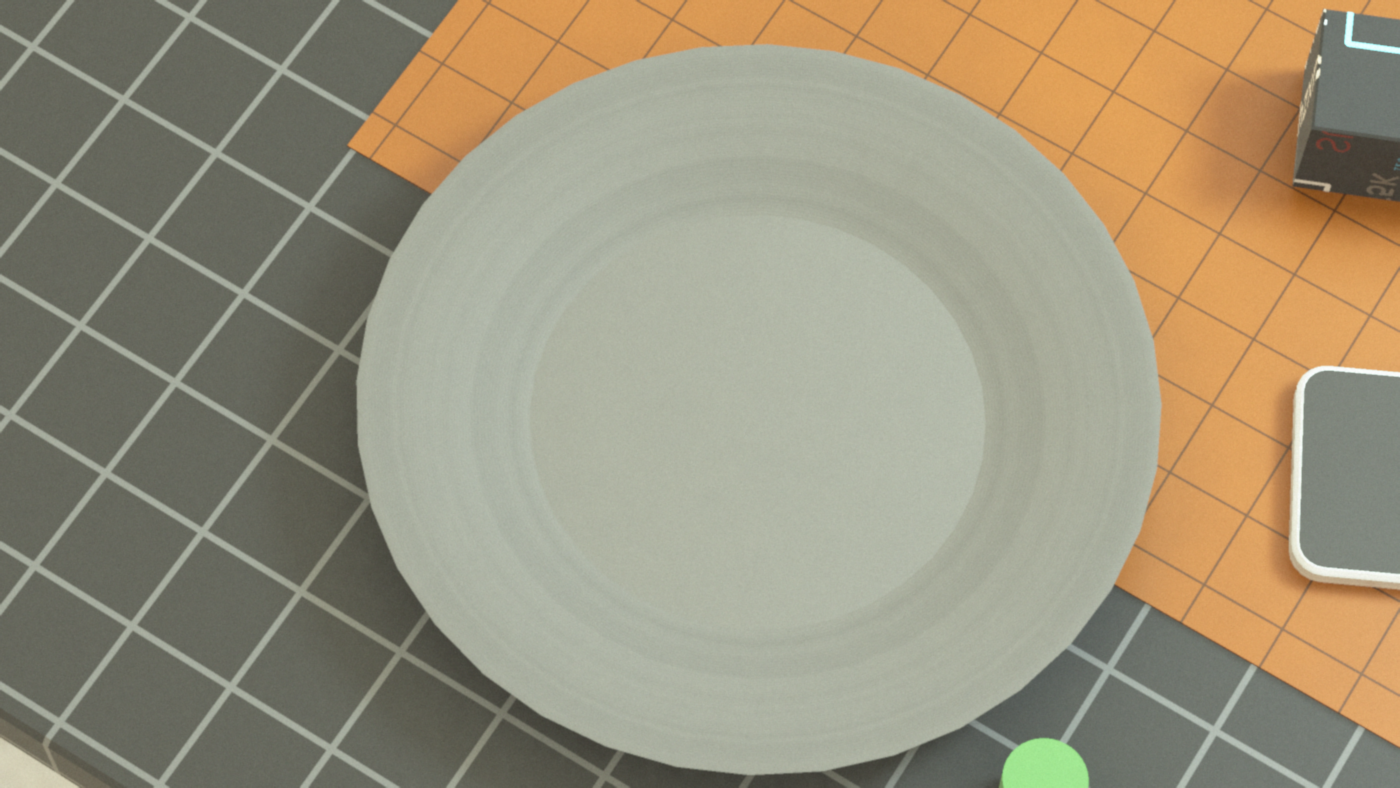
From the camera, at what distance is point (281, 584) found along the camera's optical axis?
108.4 centimetres

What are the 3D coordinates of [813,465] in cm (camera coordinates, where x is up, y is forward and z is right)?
(-2.2, 109.6, 3.4)

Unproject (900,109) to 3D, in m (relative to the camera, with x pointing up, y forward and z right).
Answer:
(0.088, 1.132, 0.062)

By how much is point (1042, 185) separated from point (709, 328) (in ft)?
0.366

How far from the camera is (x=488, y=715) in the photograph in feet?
3.501

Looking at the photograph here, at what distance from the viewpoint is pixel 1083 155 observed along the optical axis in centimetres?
114.7

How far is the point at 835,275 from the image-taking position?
1.123 m

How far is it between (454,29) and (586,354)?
12.5 centimetres

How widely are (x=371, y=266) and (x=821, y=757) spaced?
0.217m

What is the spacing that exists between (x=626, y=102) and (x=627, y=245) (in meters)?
0.045

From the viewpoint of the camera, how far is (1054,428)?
109.4 cm

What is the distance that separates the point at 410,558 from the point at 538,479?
52 millimetres

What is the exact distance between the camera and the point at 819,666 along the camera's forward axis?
3.489 feet

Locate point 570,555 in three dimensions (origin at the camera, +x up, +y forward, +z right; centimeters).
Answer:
(-4.8, 108.2, -3.8)

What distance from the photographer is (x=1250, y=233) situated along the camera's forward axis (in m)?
1.135

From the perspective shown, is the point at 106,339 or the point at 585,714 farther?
the point at 106,339

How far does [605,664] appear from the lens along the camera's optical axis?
105.9 centimetres

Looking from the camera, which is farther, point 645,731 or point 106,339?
point 106,339

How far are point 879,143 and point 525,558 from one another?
175 millimetres

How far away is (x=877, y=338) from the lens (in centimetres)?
111.4
